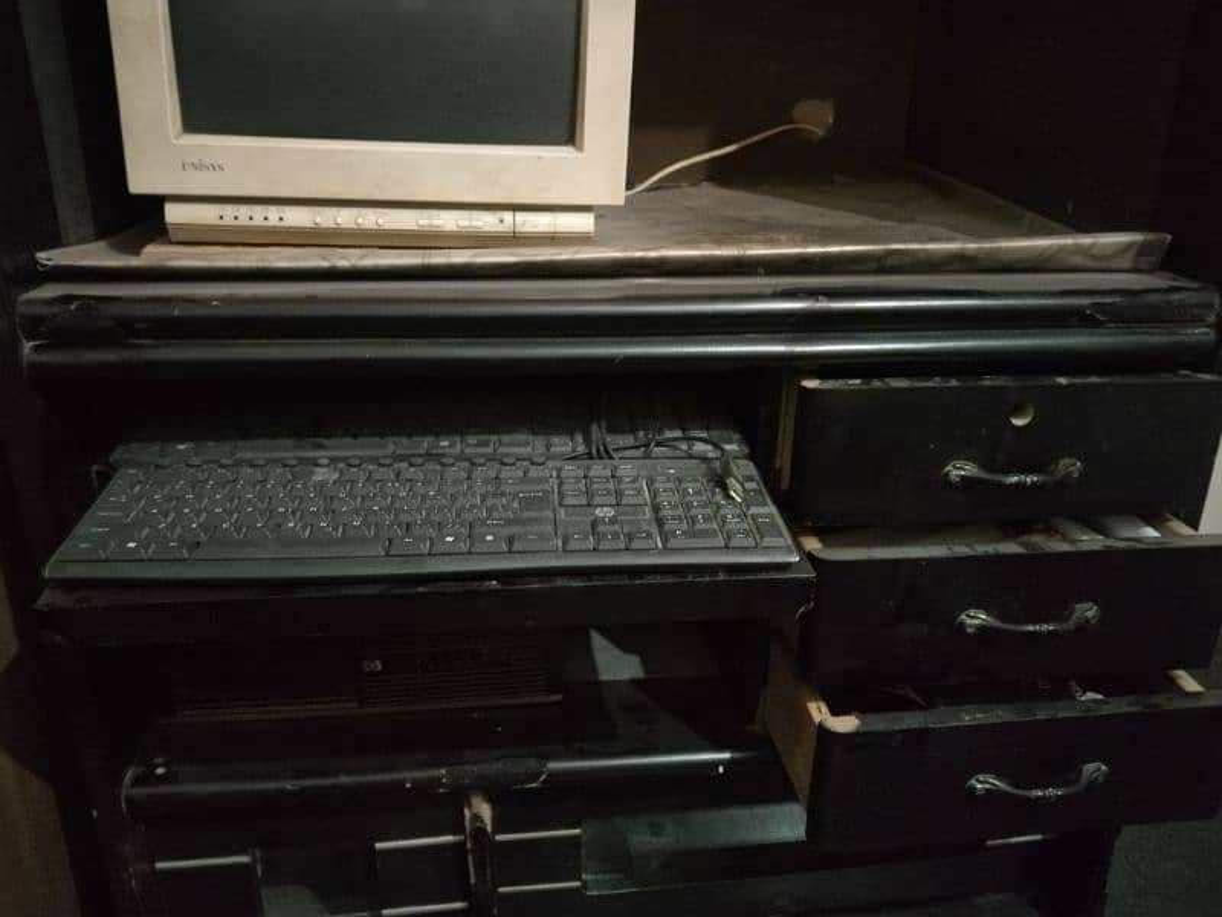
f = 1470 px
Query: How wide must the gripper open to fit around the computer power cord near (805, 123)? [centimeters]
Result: 0.7 centimeters
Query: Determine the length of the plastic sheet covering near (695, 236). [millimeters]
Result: 756 millimeters
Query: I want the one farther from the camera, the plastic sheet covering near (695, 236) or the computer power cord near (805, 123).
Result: the computer power cord
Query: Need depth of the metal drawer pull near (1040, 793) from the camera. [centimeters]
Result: 96.3 centimeters
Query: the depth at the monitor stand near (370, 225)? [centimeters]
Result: 97.4 centimeters
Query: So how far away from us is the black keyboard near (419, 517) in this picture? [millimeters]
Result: 906 millimeters
